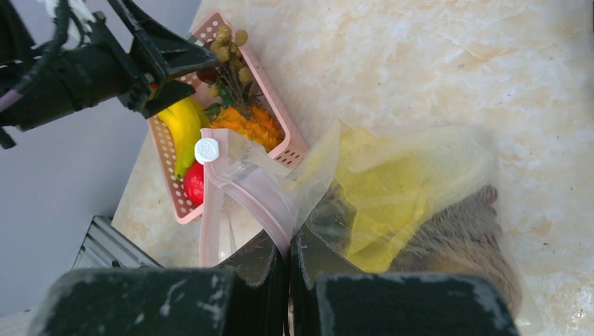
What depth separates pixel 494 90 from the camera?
0.35 metres

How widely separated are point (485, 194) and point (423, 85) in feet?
0.51

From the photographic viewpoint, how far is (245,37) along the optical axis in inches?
16.94

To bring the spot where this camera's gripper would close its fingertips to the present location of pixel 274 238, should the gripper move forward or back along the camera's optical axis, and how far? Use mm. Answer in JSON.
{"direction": "back", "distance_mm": 50}

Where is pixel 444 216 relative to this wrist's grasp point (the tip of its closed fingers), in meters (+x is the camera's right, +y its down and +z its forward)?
(0.165, 0.031, 0.181)

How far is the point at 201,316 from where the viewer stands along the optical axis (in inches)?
1.19

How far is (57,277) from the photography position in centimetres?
64.2

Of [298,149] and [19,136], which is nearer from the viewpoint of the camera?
[298,149]

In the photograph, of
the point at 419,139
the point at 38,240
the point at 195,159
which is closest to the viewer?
the point at 419,139

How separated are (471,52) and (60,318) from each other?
1.460ft

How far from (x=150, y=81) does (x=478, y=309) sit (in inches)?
13.71

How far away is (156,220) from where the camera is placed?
57.3cm

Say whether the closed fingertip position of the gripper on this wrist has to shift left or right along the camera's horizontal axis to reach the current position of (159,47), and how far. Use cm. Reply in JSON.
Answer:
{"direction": "left", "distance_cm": 14.4}

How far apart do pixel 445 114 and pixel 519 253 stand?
172 mm

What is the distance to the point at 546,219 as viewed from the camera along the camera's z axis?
0.30 metres

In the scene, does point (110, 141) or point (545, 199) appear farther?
point (110, 141)

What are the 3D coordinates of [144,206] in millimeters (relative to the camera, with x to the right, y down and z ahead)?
(-302, 73, 597)

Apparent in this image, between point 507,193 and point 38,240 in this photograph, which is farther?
point 38,240

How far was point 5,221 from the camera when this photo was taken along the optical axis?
54.3 cm

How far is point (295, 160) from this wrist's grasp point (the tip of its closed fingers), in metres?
0.27

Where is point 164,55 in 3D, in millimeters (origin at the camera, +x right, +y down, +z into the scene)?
(-141, -122, 320)

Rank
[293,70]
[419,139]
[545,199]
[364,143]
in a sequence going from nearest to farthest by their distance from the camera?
[545,199]
[419,139]
[364,143]
[293,70]

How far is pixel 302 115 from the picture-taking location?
467mm

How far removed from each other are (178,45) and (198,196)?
8.17 inches

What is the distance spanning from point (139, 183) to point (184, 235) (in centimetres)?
18.2

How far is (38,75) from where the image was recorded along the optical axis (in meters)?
0.26

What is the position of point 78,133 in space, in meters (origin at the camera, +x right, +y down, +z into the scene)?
(-0.434, -0.073, 0.593)
